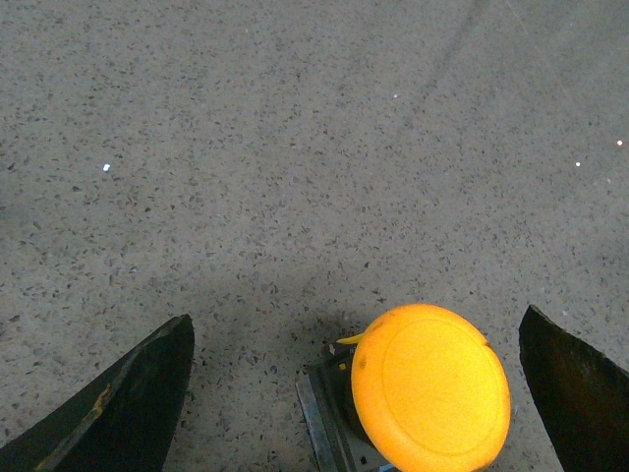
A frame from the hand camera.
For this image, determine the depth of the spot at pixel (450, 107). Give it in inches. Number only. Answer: 10.4
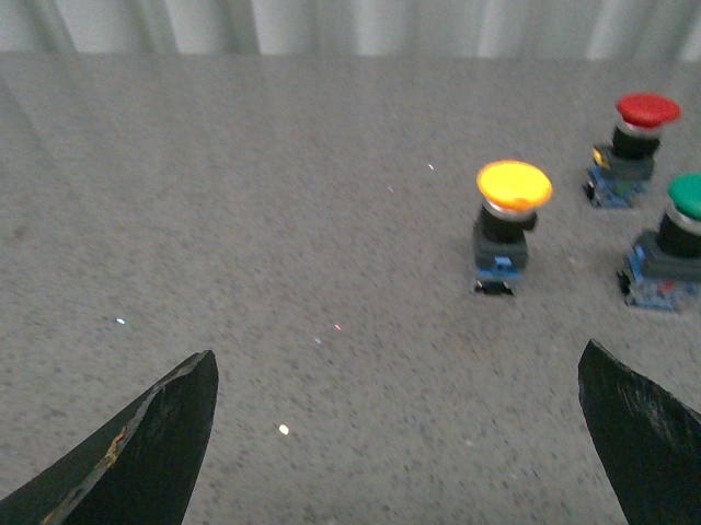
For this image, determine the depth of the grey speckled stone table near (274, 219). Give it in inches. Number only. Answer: 13.4
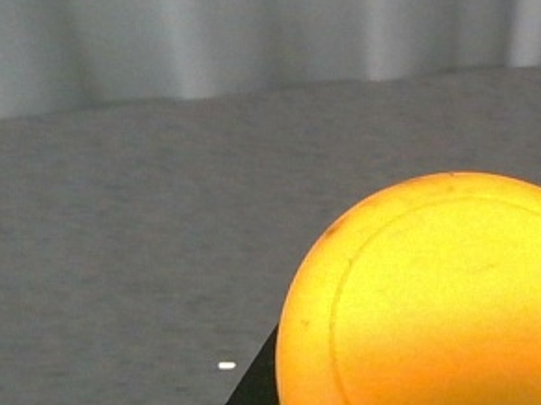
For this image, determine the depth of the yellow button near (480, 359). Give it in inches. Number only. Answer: 2.6
